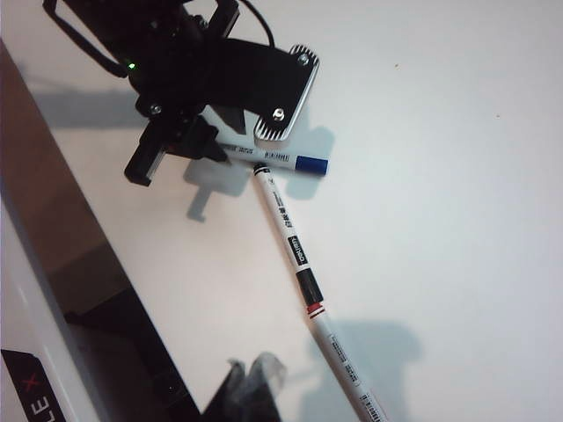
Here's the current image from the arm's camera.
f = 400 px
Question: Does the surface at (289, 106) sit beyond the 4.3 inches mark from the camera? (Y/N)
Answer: Y

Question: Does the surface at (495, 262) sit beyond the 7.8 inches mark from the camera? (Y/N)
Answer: Y

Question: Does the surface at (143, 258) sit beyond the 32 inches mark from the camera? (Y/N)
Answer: N

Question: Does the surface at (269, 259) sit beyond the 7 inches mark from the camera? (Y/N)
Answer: Y

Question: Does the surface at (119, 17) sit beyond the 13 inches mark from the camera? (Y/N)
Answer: N

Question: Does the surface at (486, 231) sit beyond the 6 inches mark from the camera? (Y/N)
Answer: Y

